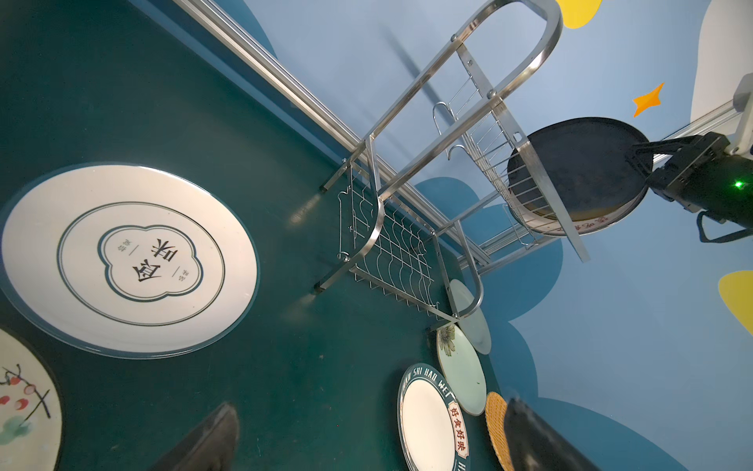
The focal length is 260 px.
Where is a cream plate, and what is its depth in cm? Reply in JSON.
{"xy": [131, 272], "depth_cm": 24.8}
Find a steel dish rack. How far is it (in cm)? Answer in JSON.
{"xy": [382, 254], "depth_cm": 58.5}
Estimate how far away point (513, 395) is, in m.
0.766
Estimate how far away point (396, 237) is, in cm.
65.8
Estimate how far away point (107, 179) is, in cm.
26.0
